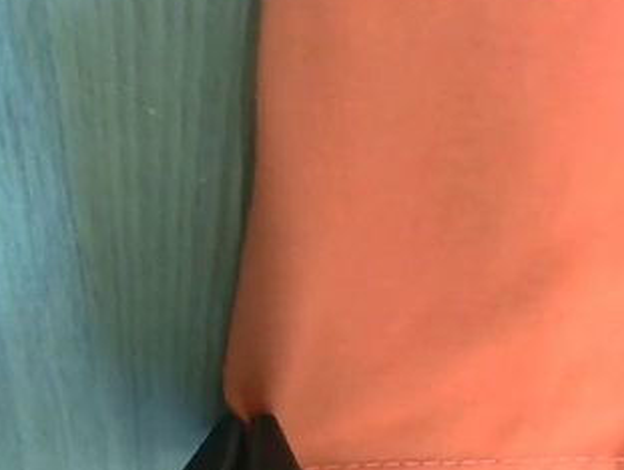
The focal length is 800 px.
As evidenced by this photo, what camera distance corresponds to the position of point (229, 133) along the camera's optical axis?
123 millimetres

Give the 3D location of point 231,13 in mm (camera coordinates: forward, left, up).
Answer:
(115, 11, 31)

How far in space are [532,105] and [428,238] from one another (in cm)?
2.7

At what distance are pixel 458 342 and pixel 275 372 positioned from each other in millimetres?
34

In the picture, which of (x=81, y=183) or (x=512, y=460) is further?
(x=512, y=460)

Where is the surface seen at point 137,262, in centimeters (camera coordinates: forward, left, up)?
(13.0, 2.9, -0.5)

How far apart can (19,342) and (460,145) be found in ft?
0.26

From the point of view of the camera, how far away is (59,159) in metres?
0.12

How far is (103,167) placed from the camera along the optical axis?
12.1 cm

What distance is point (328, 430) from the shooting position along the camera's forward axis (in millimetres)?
150

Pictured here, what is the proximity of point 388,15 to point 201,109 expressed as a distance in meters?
0.03

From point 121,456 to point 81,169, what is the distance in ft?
0.19

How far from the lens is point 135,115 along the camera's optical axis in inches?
4.66

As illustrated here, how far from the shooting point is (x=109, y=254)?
12.8 centimetres

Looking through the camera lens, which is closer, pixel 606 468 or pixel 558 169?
pixel 558 169

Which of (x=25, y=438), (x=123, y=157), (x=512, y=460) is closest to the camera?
(x=123, y=157)

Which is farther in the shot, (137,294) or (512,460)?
(512,460)

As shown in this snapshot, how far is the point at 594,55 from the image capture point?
127mm

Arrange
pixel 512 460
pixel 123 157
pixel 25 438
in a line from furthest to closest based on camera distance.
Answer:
pixel 512 460 > pixel 25 438 > pixel 123 157

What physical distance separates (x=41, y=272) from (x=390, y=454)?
7.8cm

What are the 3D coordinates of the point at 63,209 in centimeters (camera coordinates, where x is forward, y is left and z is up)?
(12.3, 3.9, 0.4)

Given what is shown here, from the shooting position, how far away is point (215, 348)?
14.1cm

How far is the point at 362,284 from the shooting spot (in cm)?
13.7
